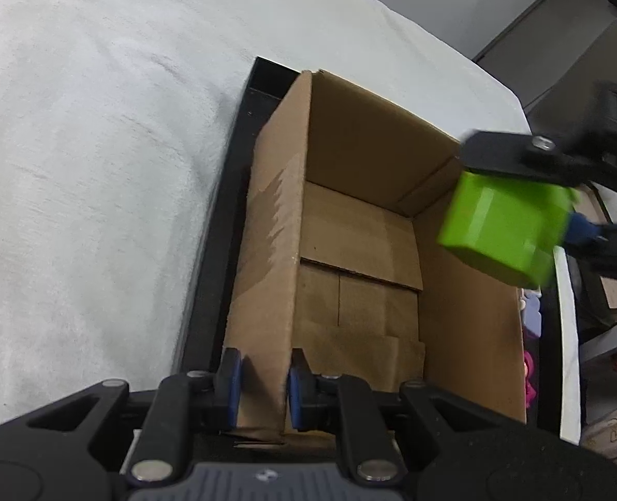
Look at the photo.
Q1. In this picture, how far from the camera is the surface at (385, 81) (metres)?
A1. Roughly 0.437m.

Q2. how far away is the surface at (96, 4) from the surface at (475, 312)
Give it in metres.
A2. Straight line: 0.427m.

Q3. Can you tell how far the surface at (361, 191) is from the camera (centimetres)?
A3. Approximately 28.5cm.

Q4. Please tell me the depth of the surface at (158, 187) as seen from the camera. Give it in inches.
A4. The surface at (158, 187) sits about 9.3in away.

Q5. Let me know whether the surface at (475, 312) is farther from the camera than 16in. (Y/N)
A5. N

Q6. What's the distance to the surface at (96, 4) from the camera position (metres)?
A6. Roughly 0.283m from the viewpoint.

